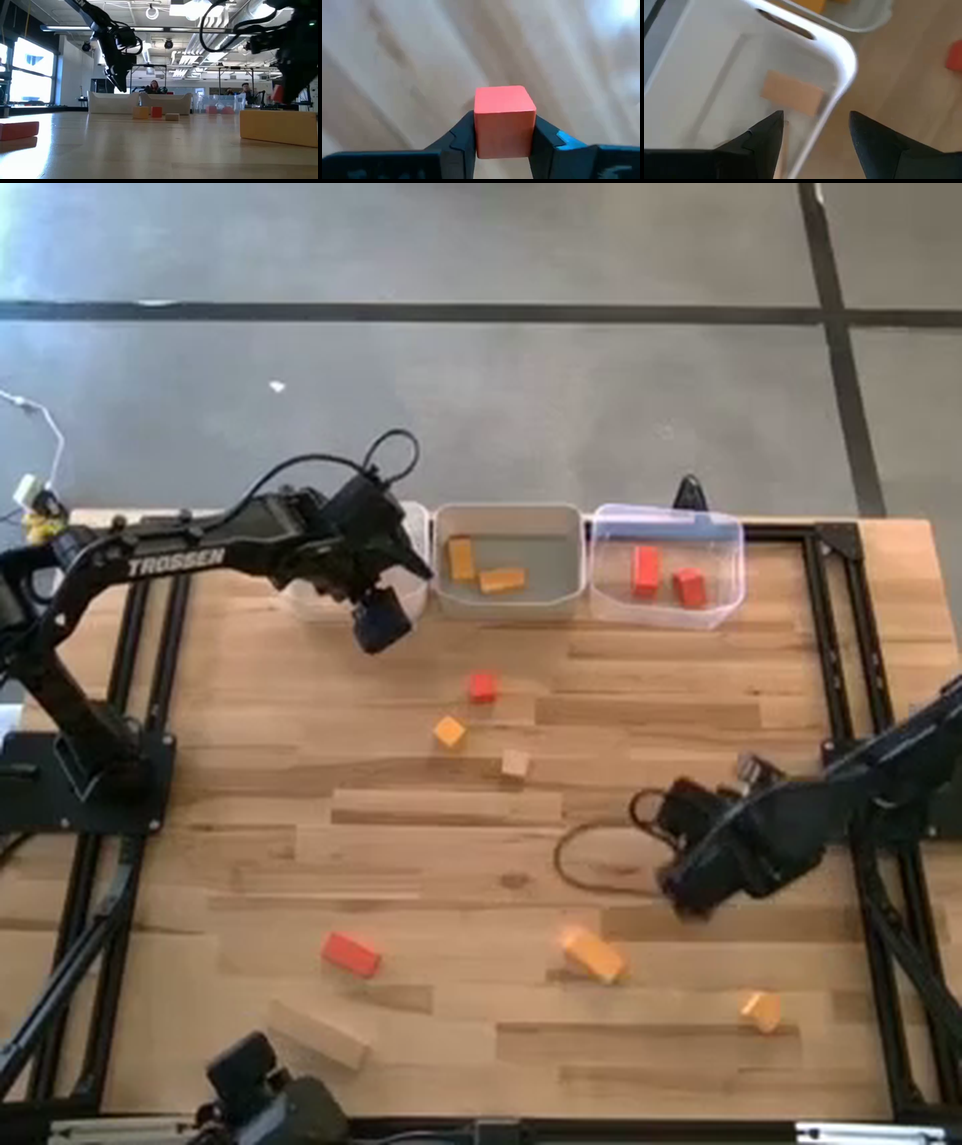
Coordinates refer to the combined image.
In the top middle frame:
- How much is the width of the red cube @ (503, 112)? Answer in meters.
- about 0.029 meters
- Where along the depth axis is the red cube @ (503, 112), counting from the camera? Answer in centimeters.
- about 7.5 centimeters
